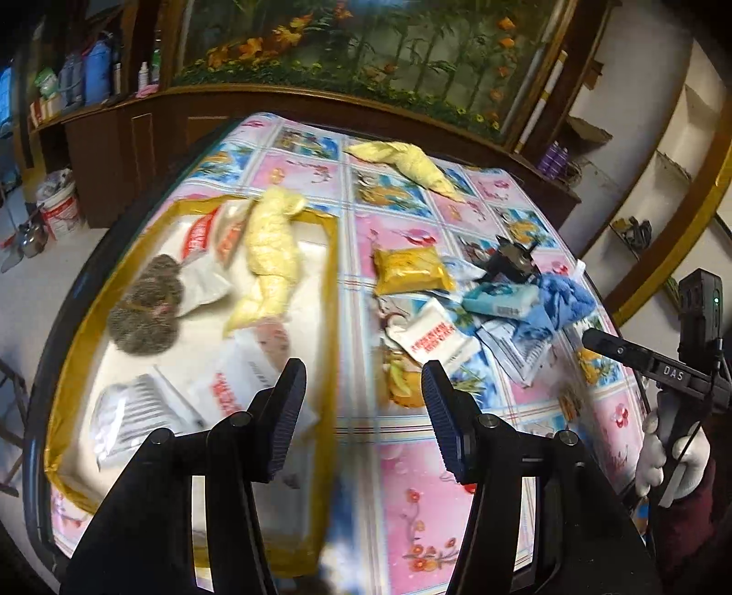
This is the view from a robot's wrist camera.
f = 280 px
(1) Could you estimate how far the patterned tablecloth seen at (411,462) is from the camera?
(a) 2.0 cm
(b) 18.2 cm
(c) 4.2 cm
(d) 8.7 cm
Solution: (b)
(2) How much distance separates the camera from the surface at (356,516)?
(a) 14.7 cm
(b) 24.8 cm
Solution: (a)
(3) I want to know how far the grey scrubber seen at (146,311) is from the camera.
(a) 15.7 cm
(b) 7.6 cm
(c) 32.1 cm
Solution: (a)
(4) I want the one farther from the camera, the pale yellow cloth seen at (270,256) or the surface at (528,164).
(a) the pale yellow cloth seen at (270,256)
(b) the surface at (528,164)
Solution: (b)
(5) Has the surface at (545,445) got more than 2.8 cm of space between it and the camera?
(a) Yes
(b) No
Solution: (a)
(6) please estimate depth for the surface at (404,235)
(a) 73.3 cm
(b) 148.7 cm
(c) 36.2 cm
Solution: (c)
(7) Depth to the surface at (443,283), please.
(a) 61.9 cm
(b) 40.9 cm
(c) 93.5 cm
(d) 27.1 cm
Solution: (d)
